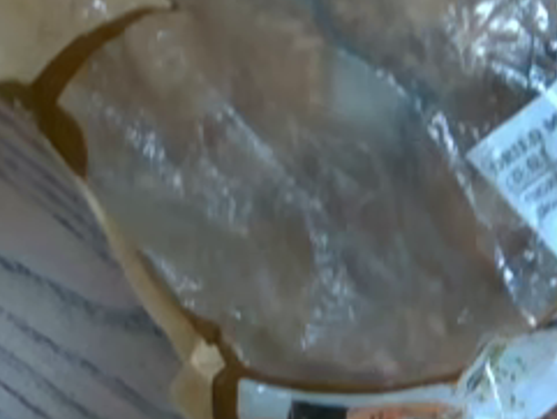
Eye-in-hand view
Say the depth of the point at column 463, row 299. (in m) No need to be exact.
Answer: 0.13m.
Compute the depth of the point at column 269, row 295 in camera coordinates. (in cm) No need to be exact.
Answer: 12cm.
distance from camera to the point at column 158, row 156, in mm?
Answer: 111mm.
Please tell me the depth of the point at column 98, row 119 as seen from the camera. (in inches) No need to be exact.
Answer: 4in.
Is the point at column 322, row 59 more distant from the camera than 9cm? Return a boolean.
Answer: True
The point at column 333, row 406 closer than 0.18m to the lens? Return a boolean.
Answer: True
